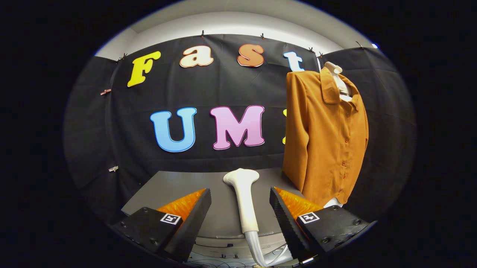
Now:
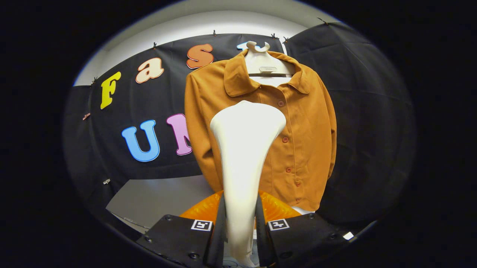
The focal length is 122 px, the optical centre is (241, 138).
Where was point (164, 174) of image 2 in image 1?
[192, 168]
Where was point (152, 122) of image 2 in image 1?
[193, 110]
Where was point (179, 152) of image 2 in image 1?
[216, 146]
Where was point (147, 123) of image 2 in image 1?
[186, 110]
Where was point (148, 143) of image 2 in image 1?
[182, 132]
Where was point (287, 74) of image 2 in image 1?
[347, 94]
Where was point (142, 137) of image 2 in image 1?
[176, 124]
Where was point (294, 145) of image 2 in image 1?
[350, 145]
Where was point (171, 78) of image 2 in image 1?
[220, 70]
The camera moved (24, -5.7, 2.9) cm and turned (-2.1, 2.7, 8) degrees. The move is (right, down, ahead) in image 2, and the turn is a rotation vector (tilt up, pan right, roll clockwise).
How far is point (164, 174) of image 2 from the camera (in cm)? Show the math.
Same point in image 1: (192, 168)
Lens distortion: too large to triangulate
Estimated depth ≈ 77.1 cm
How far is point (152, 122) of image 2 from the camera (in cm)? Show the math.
Same point in image 1: (193, 110)
Lens distortion: too large to triangulate
Estimated depth ≈ 67.5 cm
